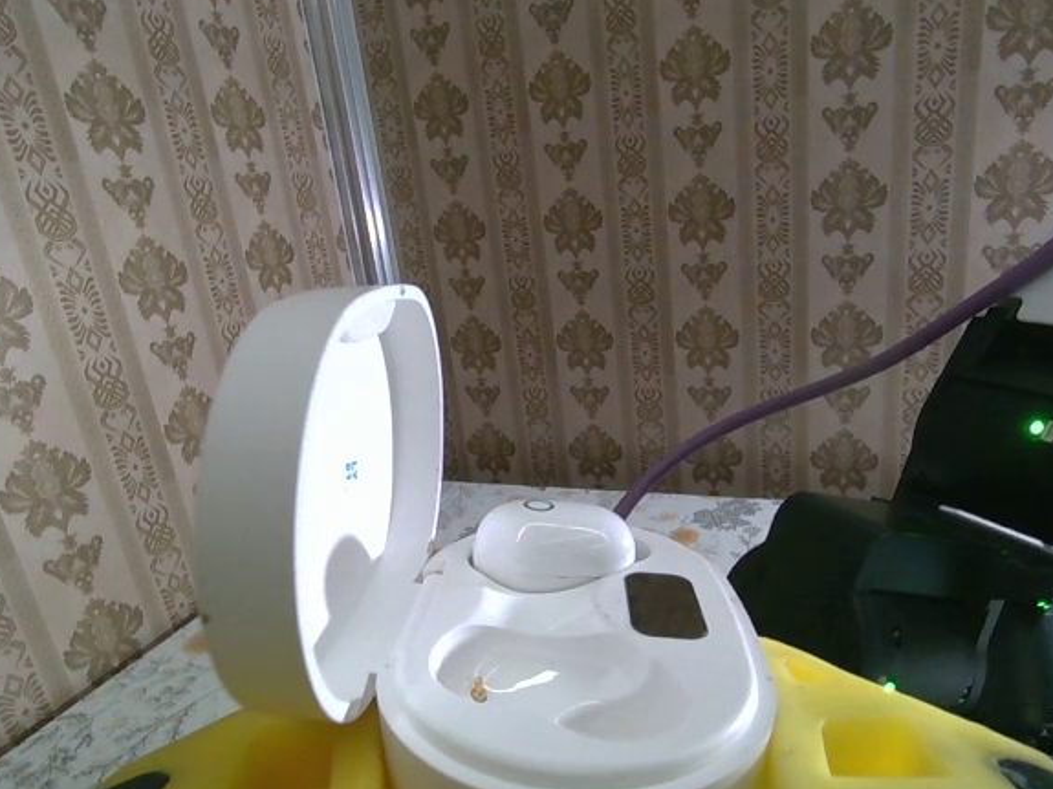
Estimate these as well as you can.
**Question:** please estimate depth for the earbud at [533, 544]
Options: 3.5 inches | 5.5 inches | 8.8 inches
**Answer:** 3.5 inches

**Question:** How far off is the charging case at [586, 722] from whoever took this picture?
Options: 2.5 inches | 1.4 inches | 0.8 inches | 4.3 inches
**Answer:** 2.5 inches

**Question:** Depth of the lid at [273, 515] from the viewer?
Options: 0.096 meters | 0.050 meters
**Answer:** 0.050 meters

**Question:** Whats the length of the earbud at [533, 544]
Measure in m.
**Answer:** 0.020 meters

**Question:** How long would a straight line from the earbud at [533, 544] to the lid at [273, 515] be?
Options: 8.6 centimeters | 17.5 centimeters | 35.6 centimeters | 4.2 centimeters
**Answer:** 4.2 centimeters

